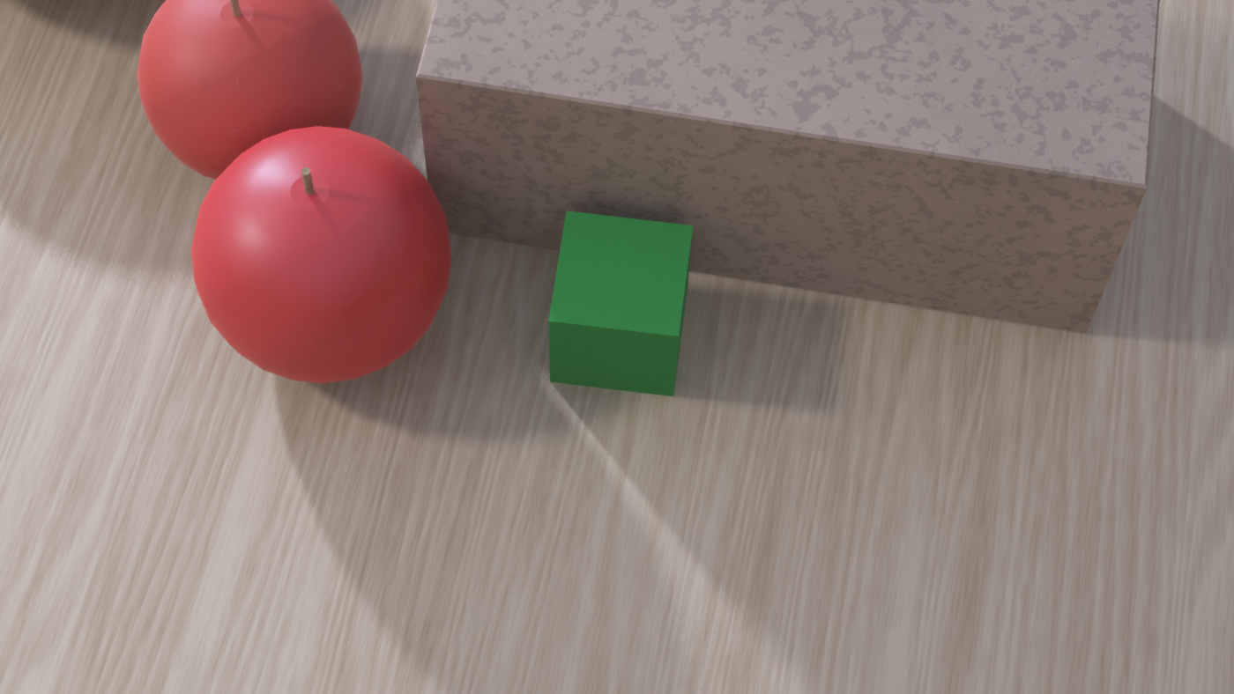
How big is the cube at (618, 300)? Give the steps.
True size ≈ 5.2 cm
Edges: (608, 387), (628, 219)
Size in the image = √((628 − 608)² + (387 − 219)²) = 169 px
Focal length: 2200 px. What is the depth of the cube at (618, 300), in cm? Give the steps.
Distance from the camera = focal length × true size ÷ size in the image = 2200 × 5.2 ÷ 169 = 67.7 cm
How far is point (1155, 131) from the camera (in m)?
0.71
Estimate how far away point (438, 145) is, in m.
0.65
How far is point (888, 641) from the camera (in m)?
0.63
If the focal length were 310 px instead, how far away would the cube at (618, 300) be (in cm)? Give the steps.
Distance from the camera = focal length × true size ÷ size in the image = 310 × 5.2 ÷ 169 = 9.5 cm
